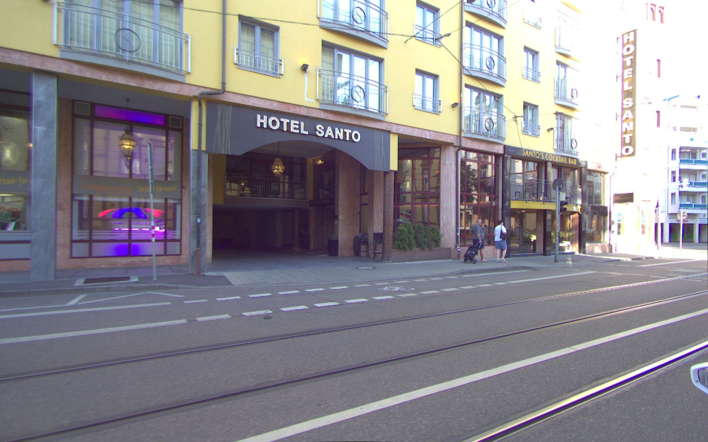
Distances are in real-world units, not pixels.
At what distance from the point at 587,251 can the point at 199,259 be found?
71.3 feet

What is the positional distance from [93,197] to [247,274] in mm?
5476

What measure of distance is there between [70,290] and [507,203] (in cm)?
1711

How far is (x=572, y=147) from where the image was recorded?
20446 mm

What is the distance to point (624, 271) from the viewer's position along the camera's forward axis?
545 inches

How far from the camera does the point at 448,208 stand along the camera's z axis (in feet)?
52.5

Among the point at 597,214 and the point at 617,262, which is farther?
the point at 597,214

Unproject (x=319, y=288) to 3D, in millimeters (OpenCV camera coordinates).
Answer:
(-1011, 1680, 9838)

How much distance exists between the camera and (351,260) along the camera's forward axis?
1547cm

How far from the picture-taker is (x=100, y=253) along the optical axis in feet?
38.4

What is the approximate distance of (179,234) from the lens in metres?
12.9

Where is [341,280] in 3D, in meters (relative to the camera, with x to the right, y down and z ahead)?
(-0.47, 1.67, 11.02)

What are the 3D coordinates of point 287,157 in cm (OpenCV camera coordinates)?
(-364, -332, 1899)

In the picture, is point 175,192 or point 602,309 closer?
point 602,309

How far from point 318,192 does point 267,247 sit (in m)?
5.91

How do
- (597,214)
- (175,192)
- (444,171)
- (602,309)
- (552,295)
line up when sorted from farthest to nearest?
(597,214), (444,171), (175,192), (552,295), (602,309)

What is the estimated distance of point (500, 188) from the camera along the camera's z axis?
1781 centimetres

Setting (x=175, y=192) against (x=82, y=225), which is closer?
(x=175, y=192)

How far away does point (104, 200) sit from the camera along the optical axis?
11834 millimetres

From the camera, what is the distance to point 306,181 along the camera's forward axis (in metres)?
19.9

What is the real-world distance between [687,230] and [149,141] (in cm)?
6999

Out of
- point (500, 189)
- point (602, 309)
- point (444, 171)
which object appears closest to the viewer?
point (602, 309)

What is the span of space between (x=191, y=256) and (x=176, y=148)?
179 inches
